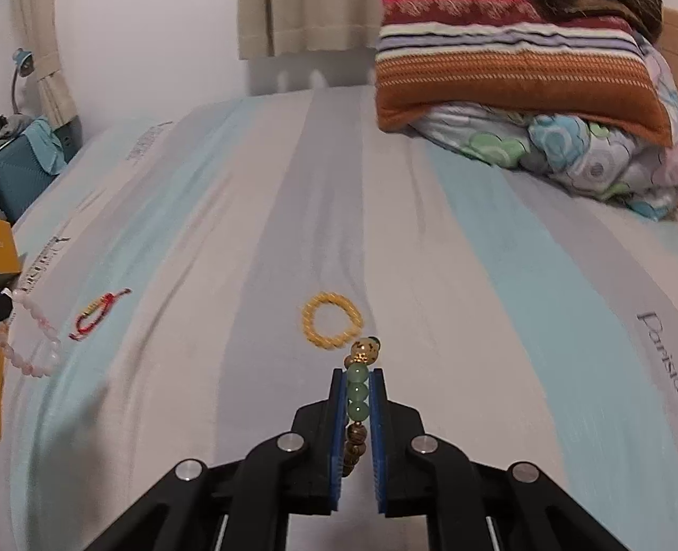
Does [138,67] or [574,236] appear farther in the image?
[138,67]

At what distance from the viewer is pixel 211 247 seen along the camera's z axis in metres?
0.440

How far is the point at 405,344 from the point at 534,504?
0.848ft

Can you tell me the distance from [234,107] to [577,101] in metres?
0.970

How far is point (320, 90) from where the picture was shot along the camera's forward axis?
95.5 centimetres

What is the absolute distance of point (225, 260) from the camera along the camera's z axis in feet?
1.359

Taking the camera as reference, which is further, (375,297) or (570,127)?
(570,127)

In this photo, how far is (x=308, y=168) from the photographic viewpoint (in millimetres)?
614

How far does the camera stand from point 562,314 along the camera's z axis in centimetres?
30.9

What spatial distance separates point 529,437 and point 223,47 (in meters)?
1.285

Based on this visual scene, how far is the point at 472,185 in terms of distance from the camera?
1.825 ft

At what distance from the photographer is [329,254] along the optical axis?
41.2cm

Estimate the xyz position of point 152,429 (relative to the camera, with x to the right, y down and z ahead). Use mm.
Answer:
(-176, 137, 241)

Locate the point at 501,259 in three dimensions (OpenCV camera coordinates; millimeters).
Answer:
(212, -24, 390)

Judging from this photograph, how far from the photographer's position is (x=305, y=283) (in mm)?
374

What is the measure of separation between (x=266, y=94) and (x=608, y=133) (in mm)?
1017

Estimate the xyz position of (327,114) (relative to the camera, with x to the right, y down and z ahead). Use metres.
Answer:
(-0.038, -0.444, 0.820)

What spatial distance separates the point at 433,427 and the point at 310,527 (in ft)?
0.418

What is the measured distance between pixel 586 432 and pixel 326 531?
0.240m

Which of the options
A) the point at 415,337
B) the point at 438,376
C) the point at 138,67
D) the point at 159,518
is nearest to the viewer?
the point at 159,518

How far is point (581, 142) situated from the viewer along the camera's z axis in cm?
44.9

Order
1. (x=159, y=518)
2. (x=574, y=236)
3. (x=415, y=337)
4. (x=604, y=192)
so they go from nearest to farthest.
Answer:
(x=159, y=518)
(x=415, y=337)
(x=574, y=236)
(x=604, y=192)
